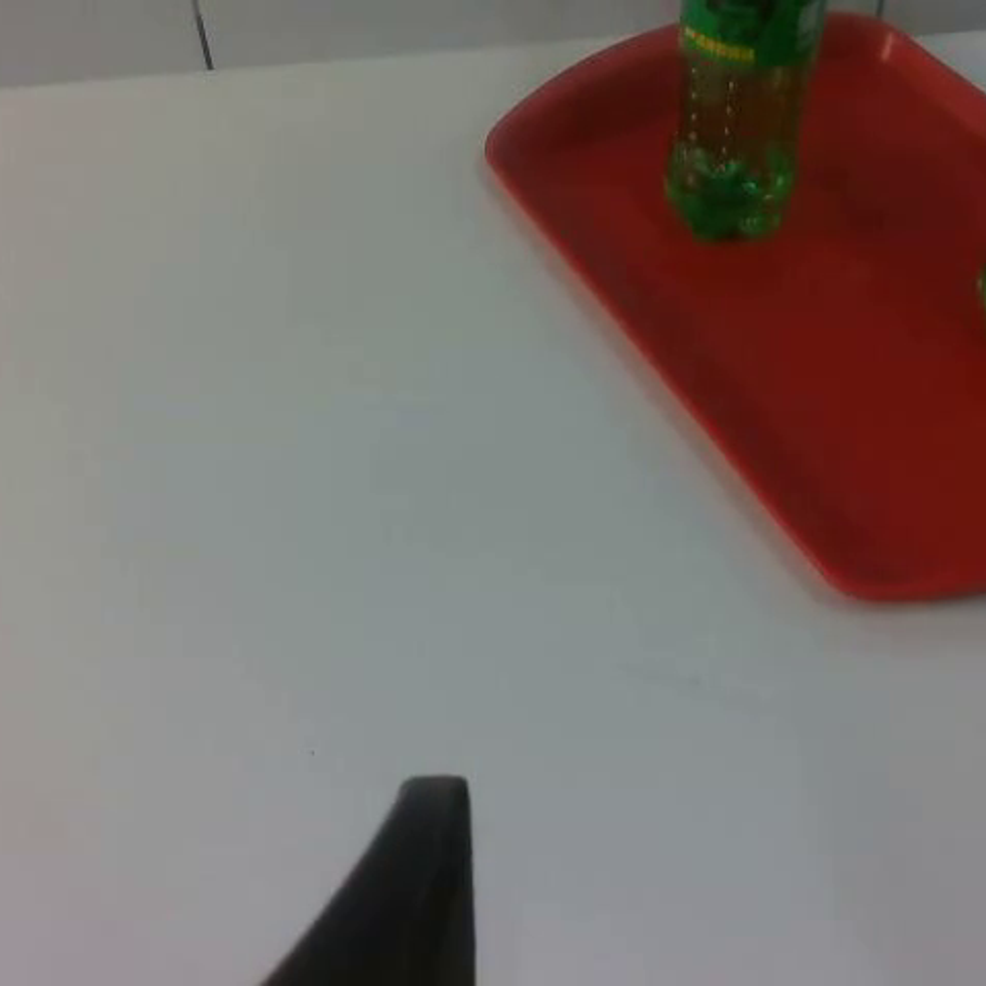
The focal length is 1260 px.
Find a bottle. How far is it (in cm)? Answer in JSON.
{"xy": [748, 50], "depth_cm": 53.3}
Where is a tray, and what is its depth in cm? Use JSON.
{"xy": [935, 463], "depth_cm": 51.9}
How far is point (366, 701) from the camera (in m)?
0.45
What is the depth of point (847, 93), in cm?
69.2
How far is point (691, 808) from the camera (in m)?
0.42
